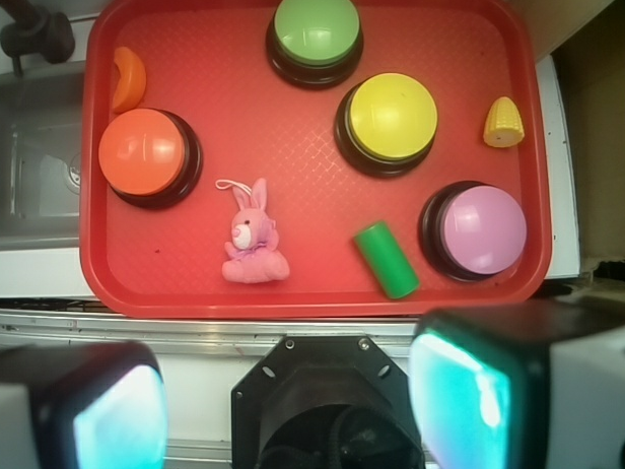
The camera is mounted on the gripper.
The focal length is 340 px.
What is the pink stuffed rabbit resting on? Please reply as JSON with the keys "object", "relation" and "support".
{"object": "pink stuffed rabbit", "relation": "on", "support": "red tray"}
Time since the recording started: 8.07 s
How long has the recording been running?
The recording has been running for 8.07 seconds.
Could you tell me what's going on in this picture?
A robot gripper is above a red tray holding four colourful round buttons, a pink plush rabbit, a green cylinder and small orange and yellow toy pieces.
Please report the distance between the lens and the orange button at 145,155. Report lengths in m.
approximately 0.259 m
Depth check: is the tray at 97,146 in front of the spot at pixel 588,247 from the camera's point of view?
yes
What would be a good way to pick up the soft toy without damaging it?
Grip its body gently
